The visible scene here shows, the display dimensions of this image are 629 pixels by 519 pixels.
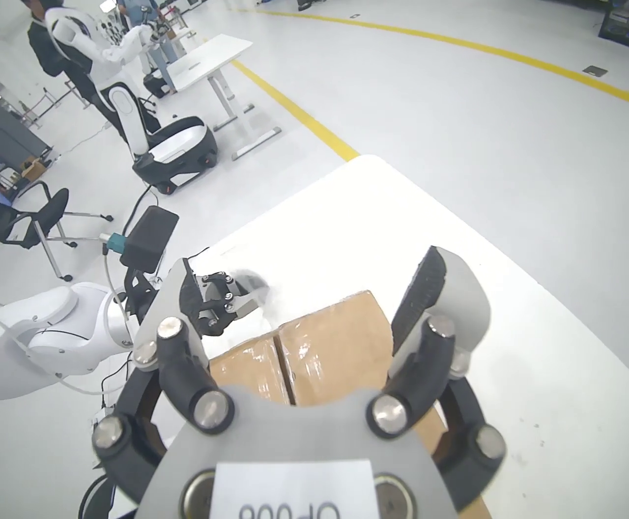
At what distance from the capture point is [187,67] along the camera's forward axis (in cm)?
158.9

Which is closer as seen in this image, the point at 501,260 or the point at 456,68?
the point at 501,260

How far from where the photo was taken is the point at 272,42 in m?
3.019

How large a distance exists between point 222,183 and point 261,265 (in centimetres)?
140.2

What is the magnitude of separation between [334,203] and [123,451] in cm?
54.7

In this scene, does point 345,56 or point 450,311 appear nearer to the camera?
point 450,311

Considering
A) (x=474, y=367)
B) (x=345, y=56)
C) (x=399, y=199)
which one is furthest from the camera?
(x=345, y=56)

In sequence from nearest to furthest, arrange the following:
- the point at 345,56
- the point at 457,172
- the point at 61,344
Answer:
the point at 61,344
the point at 457,172
the point at 345,56

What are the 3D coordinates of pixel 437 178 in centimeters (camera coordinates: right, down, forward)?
(69.6, -37.8, 119.8)

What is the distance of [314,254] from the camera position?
0.515m

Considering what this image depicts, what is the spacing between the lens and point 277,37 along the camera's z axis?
3074mm

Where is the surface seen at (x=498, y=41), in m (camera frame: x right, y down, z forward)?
(1.524, -1.635, 1.612)

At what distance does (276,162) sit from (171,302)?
1701mm

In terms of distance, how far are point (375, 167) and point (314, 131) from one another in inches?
51.92

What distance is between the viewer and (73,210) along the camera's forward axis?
2483 mm

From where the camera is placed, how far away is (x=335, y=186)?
59.1 centimetres

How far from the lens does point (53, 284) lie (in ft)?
6.237

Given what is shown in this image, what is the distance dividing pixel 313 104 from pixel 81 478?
9.119 feet

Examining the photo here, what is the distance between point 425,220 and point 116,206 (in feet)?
8.700

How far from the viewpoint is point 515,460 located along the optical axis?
0.832ft

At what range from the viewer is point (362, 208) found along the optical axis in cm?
53.1

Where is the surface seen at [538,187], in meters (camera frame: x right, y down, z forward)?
(1.091, -0.293, 1.003)

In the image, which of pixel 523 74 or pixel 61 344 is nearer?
pixel 61 344
